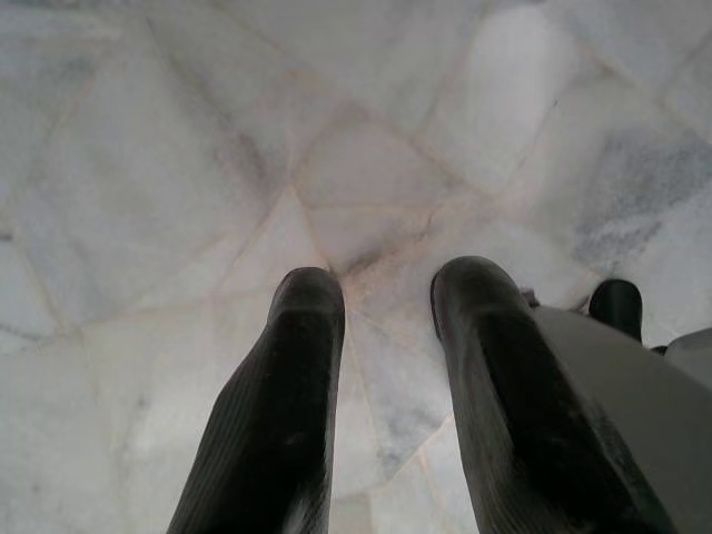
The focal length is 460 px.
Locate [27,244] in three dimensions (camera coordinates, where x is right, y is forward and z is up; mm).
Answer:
(-473, 643, 27)

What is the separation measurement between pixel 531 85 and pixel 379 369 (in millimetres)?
460

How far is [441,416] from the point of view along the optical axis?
64.8cm

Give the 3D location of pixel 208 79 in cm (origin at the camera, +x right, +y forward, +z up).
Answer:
(-21.0, 63.5, 25.9)

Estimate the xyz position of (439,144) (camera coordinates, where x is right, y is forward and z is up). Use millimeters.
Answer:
(116, 641, 169)

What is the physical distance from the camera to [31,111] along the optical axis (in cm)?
63.6

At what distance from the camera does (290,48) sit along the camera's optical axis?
0.635m

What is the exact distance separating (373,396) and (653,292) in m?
0.432

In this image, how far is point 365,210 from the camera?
640mm

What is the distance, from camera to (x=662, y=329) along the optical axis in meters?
0.648

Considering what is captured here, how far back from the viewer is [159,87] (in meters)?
0.635

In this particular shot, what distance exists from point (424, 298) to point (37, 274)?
0.555 metres

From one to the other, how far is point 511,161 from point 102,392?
675 millimetres

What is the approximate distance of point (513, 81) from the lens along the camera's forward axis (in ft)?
2.106

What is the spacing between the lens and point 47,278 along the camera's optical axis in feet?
2.116

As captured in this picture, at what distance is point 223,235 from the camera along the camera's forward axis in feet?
2.102

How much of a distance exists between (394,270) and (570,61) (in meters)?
0.391

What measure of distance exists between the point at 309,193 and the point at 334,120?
0.108 metres
